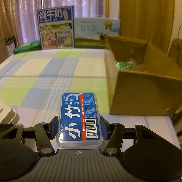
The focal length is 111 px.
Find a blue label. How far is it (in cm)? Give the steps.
Location: (79, 118)
Edge pixels: (60, 117), (97, 116)
Apparent size = √((97 − 60)² + (117 − 116)²) = 37 px
True size ≈ 4.2 cm
Depth = focal length × true size / apparent size = 111 × 4.2 / 37 = 12.6 cm
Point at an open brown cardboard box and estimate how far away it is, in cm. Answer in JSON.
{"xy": [145, 96], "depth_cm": 21.7}
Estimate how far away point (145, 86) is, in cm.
20.0
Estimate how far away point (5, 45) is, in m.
1.197
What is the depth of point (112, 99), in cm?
24.0
